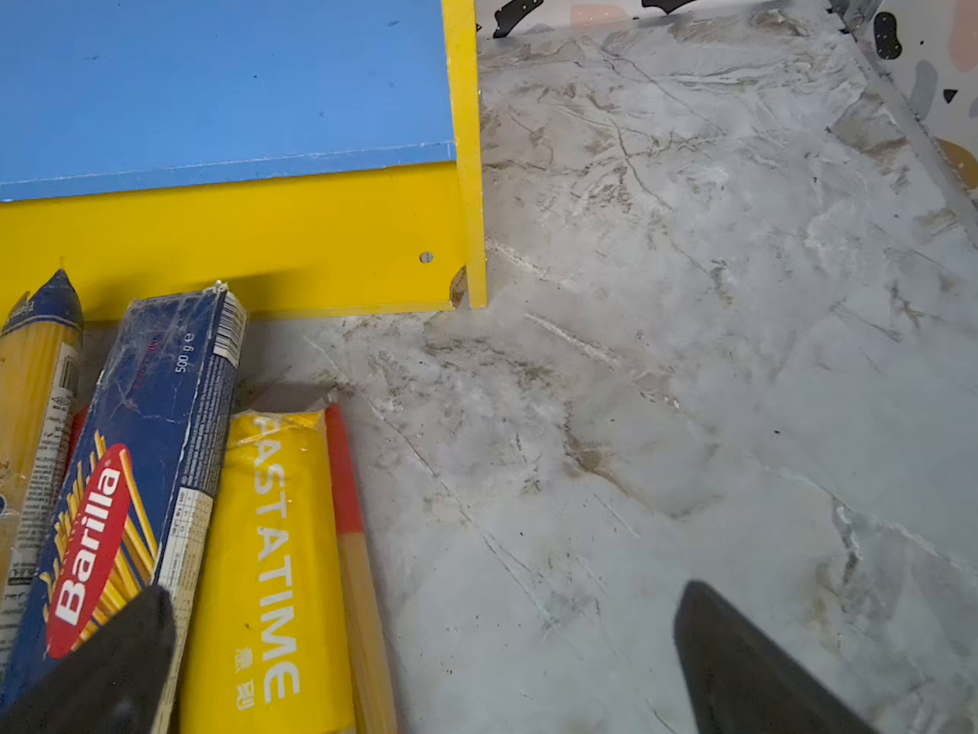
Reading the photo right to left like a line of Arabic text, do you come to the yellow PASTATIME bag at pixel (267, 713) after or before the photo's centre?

after

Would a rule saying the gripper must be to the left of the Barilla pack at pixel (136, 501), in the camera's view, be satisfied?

no

